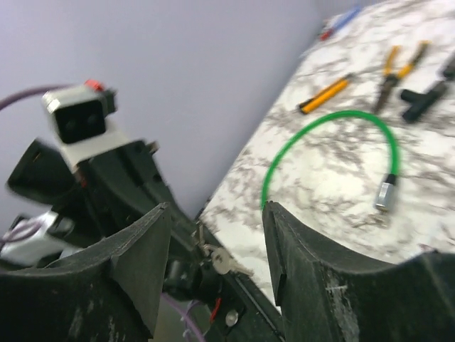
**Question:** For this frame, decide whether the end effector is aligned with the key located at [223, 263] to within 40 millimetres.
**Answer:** No.

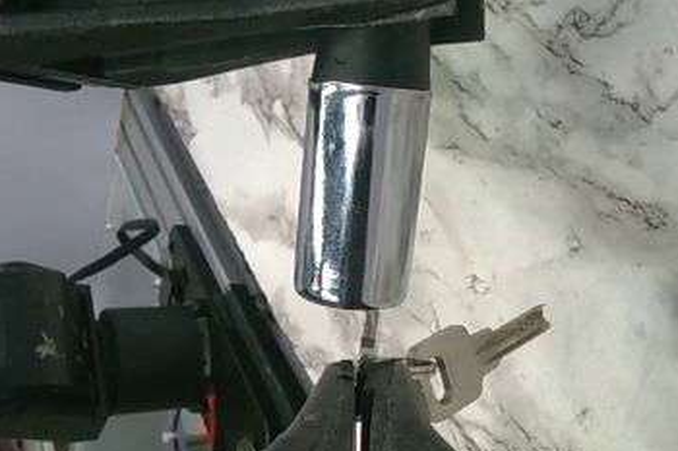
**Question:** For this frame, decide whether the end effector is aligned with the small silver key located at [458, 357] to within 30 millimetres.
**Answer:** Yes.

